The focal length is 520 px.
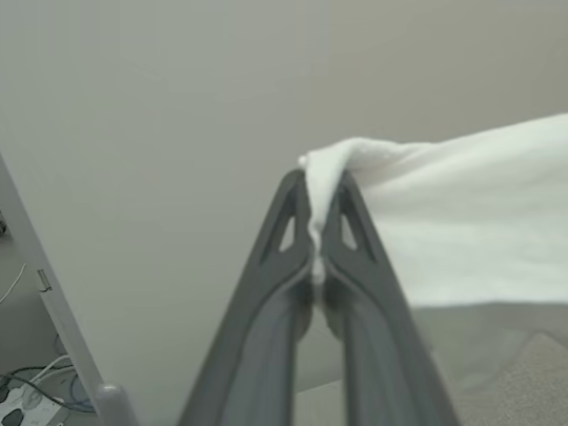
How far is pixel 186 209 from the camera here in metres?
0.66

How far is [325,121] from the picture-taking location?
620mm

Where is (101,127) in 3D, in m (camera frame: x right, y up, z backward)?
(-0.211, 0.100, -0.590)

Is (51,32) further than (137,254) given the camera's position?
No

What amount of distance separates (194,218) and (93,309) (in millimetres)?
198

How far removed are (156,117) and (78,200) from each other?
0.478ft

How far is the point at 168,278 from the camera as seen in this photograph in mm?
705

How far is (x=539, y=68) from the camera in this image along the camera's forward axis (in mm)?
627

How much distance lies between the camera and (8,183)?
1.999 ft

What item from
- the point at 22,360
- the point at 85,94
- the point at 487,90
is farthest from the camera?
the point at 22,360

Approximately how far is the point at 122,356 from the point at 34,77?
414 millimetres

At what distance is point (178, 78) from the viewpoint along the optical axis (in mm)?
569

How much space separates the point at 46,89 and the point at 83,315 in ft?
1.05

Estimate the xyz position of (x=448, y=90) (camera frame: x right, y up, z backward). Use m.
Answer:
(0.205, 0.153, -0.623)

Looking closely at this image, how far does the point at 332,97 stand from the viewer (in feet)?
1.99

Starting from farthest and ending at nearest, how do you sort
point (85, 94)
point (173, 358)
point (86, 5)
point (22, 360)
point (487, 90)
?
point (22, 360) → point (173, 358) → point (487, 90) → point (85, 94) → point (86, 5)

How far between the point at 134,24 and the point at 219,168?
19.6 centimetres

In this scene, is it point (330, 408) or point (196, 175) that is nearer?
point (330, 408)

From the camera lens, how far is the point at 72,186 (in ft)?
2.04

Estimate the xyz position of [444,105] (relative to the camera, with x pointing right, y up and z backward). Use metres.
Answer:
(0.202, 0.136, -0.632)

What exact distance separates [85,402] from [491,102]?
0.95 m

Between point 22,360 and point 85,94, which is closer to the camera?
point 85,94

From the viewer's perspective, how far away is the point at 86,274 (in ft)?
2.26
